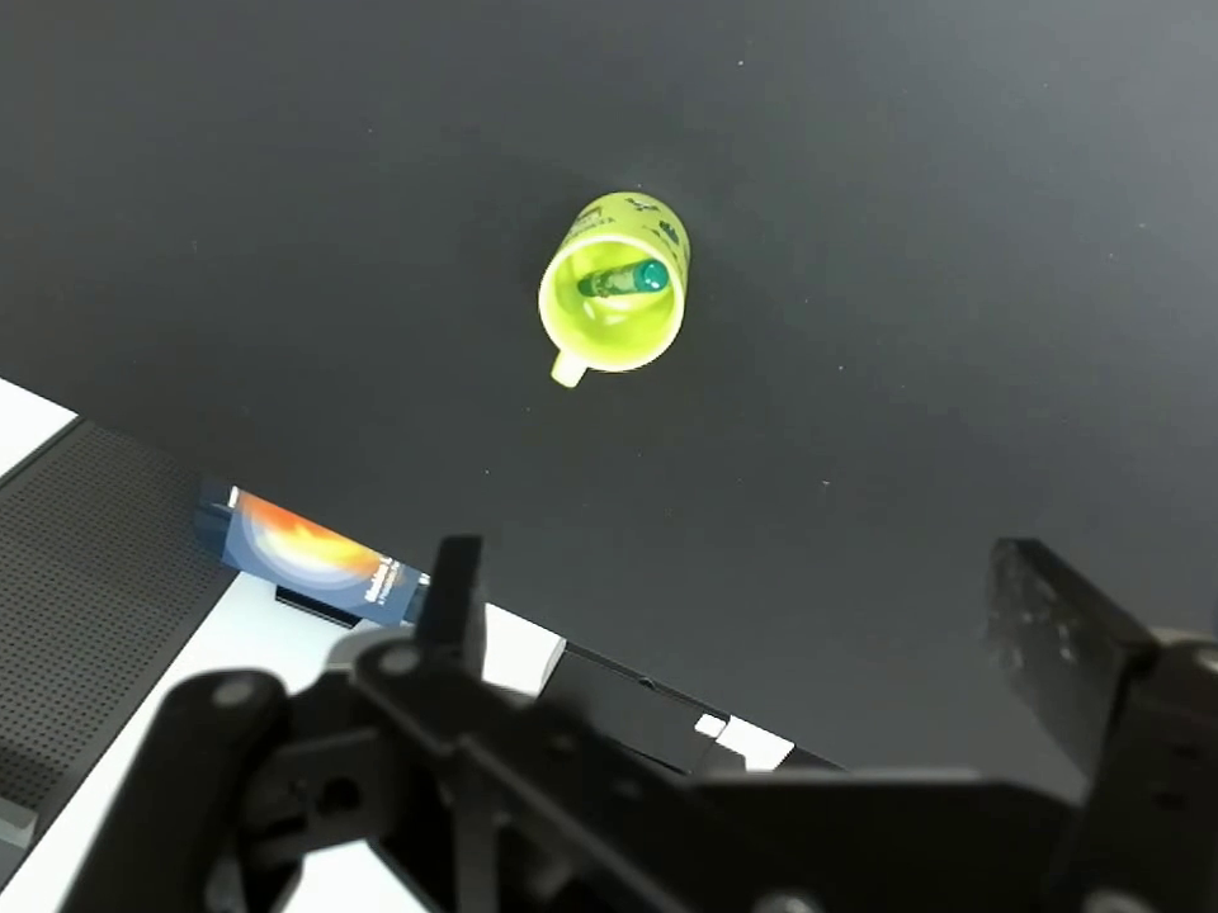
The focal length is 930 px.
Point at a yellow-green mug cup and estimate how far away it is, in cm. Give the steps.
Pixel: (609, 334)
Edges: (538, 301), (688, 270)
Size in pixels = √((688 − 538)² + (301 − 270)²) = 153 px
Real size ≈ 9.3 cm
Depth = focal length × real size / size in pixels = 930 × 9.3 / 153 = 56.5 cm
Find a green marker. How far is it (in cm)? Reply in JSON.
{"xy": [643, 277], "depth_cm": 52.8}
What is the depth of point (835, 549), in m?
0.74
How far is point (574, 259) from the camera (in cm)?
61.0
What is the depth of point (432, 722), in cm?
10.3
